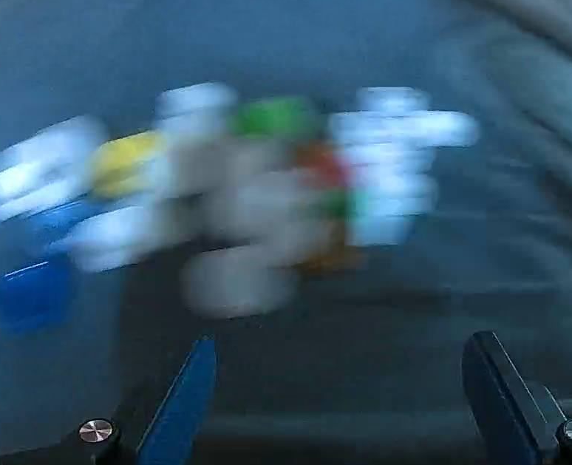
Looking at this photo, what's the depth of point x=518, y=168?
approximately 30.6 cm
Give an estimate of the distance between point x=184, y=141 and point x=42, y=327.
approximately 14.1 cm
Which is closer to where the photo was taken from, point x=42, y=327 or point x=176, y=437?
point x=176, y=437
I want to know how far point x=184, y=141 is from the camera.
approximately 27.5 cm
